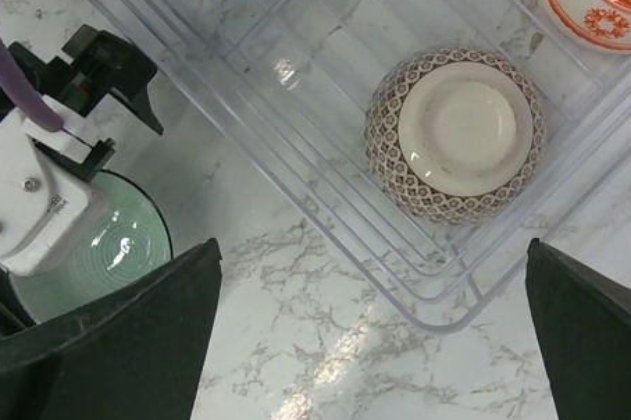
Q: The gripper must shift which way to line up with the beige lattice bowl at column 456, row 134, left or right?
A: Right
Q: How much farther forward along the gripper's pointing direction is the beige lattice bowl at column 456, row 134 than the fingertips?
A: 12.6cm
